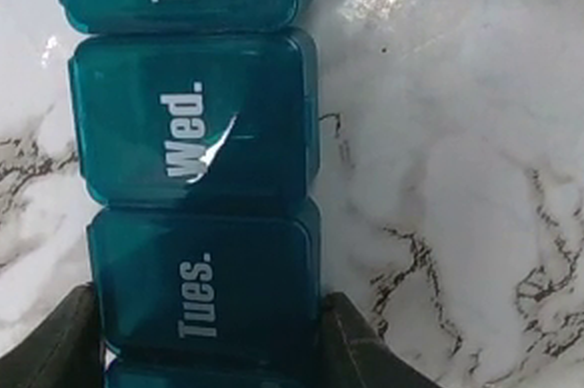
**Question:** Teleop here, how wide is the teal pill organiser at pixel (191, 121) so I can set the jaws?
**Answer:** 0.027 metres

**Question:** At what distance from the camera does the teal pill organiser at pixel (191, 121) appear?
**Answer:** 0.124 metres

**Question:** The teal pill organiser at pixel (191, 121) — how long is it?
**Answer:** 0.040 metres

